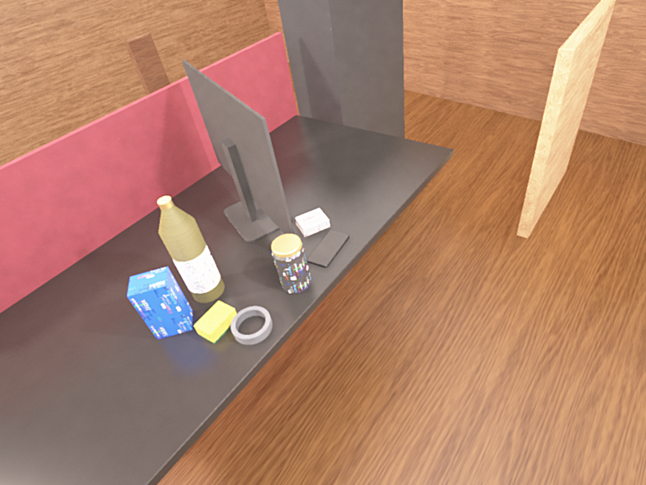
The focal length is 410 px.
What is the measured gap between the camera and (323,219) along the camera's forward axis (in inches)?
49.44

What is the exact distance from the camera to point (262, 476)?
4.878 feet

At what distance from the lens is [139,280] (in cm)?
96.1

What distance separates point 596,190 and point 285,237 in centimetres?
216.2

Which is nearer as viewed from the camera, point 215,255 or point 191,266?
point 191,266

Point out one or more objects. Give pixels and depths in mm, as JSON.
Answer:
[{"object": "box", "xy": [160, 302], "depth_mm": 964}, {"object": "bottle", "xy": [189, 252], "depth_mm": 992}, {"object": "monitor", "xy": [243, 158], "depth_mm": 1159}]

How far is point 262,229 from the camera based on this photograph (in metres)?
1.29

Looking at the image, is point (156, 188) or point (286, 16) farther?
point (286, 16)

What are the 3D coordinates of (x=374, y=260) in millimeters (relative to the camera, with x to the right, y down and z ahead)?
(273, 95, 2210)

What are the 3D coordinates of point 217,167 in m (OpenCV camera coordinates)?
(-0.422, -0.300, 1.641)

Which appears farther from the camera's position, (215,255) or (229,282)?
(215,255)

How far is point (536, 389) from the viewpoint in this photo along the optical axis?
1572mm

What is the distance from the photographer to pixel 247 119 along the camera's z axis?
37.59 inches

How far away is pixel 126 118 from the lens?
129.5 centimetres

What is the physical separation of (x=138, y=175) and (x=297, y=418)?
3.550 feet

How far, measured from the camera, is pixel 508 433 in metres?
1.47

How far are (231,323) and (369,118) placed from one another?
1.39 meters

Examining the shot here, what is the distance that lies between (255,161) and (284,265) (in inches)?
11.06
